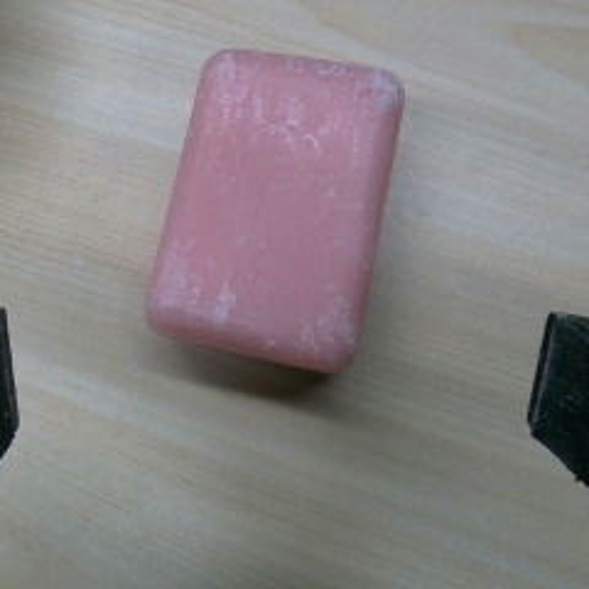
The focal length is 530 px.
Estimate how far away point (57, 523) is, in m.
0.152
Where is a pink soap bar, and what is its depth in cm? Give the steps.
Location: (276, 207)
Opposite edges: (246, 355), (306, 56)
Span in the image = √((306 - 246)² + (355 - 56)²) = 305 px
True span ≈ 7.5 cm
Depth = focal length · true span / span in the image = 530 · 7.5 / 305 = 13.0 cm
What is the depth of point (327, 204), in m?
0.125
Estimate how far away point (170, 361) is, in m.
0.155
